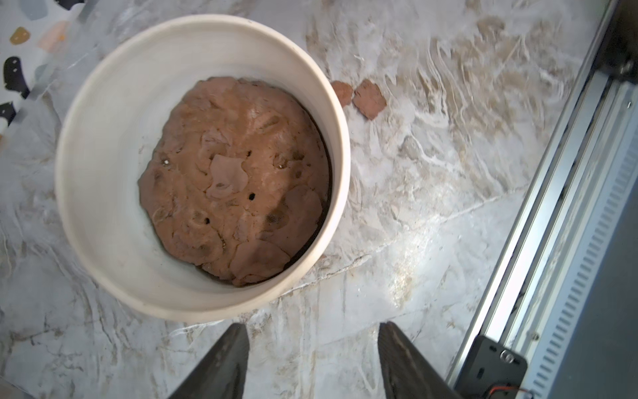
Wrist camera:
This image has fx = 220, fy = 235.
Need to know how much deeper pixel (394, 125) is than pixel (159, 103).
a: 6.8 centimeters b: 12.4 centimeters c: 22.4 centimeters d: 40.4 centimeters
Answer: b
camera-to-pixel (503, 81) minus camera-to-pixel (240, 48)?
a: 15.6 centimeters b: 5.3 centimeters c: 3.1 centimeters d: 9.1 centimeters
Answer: a
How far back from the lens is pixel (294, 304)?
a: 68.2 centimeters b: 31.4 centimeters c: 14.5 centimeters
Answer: b
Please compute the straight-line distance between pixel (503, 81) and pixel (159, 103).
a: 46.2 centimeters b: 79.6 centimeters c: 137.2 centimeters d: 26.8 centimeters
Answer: a
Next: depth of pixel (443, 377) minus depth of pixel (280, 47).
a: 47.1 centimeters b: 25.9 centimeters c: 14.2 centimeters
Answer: c
